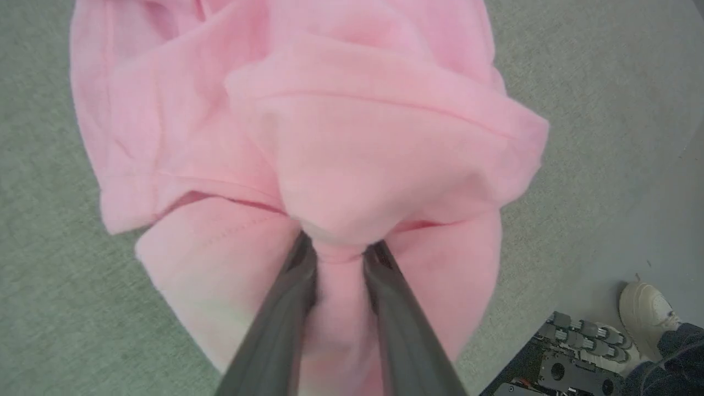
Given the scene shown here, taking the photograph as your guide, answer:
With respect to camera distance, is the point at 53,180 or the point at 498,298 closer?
the point at 53,180

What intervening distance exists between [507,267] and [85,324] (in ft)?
0.665

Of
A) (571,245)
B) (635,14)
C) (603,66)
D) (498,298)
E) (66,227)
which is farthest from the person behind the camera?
(635,14)

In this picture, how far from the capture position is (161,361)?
10.4cm

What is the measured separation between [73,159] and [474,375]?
222 mm

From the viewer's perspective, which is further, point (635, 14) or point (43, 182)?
point (635, 14)

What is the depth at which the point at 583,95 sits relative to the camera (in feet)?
0.628

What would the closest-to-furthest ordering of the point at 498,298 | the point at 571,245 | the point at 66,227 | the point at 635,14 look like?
the point at 66,227 < the point at 498,298 < the point at 571,245 < the point at 635,14

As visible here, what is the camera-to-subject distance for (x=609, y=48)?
0.209 metres

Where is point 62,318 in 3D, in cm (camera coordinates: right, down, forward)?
(-10.8, 4.8, 9.7)

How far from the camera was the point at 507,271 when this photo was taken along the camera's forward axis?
15.9cm

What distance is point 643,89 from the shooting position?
0.707 ft

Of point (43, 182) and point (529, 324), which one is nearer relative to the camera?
point (43, 182)

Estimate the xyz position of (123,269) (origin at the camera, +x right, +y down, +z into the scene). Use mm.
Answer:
(-88, 31, 104)

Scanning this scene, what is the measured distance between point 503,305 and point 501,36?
0.560ft

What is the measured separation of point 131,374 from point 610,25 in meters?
0.389

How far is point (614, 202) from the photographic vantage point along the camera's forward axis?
193 mm

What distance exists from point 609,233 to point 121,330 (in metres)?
0.292

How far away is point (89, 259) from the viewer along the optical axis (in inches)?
4.00

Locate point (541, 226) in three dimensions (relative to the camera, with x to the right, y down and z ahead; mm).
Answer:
(121, 22, 169)

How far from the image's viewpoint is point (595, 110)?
0.193 metres

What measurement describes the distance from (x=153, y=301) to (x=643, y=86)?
0.371 metres

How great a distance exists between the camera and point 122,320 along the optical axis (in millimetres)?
102
